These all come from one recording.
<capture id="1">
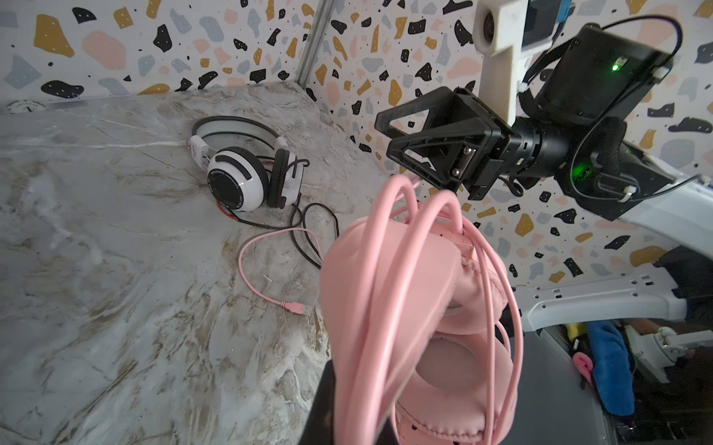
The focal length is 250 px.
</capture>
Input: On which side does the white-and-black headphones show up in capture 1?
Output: left
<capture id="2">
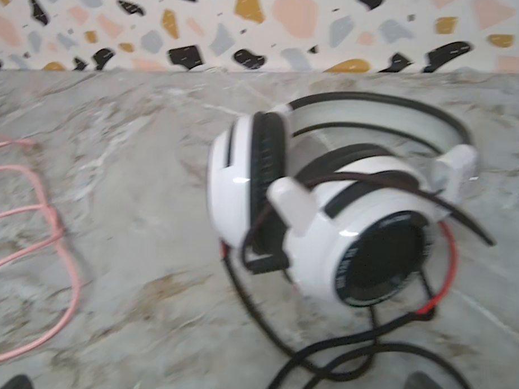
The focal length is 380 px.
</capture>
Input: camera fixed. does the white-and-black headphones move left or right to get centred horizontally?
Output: left
